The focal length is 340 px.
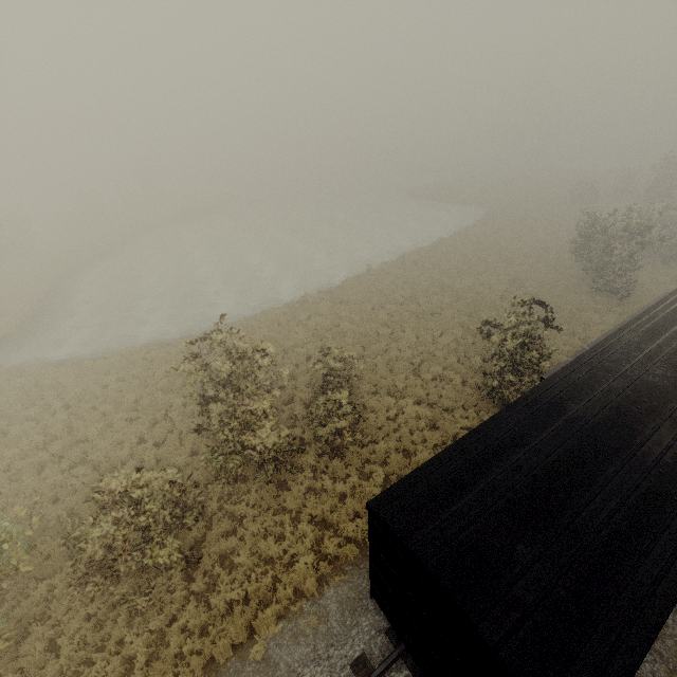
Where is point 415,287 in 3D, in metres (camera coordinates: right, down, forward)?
(5.80, -3.88, 25.58)

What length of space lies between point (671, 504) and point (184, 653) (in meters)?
10.9

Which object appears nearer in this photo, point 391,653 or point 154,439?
point 391,653

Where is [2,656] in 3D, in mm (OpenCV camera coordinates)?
(-8263, 7821, 8328)

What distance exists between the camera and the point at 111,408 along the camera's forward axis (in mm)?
16031

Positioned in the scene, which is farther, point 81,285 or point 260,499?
point 81,285

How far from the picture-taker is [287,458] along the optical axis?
1212 centimetres

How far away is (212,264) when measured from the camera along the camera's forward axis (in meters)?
34.6

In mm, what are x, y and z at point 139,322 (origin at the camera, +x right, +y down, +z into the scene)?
(-14533, -1195, 24672)

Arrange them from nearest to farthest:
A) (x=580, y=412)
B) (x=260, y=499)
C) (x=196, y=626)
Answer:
(x=580, y=412), (x=196, y=626), (x=260, y=499)

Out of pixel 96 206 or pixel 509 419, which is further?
pixel 96 206

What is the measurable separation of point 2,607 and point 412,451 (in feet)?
43.0

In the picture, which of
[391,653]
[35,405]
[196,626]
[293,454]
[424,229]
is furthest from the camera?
[424,229]

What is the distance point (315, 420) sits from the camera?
1279 cm

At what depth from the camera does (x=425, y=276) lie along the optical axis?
2664cm

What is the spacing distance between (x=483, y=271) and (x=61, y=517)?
28.0 meters

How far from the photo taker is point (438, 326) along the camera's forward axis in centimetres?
2055

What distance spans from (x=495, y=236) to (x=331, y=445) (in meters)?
30.3

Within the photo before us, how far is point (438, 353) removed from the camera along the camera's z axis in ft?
58.9
